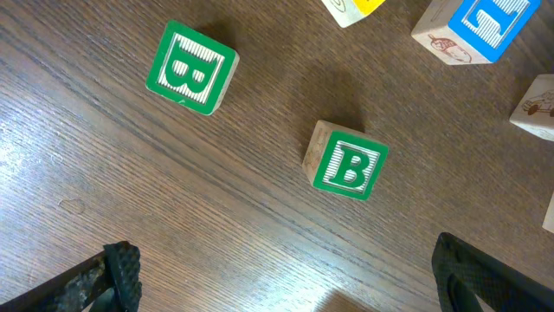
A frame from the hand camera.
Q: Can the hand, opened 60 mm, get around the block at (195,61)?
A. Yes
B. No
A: A
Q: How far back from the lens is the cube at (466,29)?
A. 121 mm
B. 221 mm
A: A
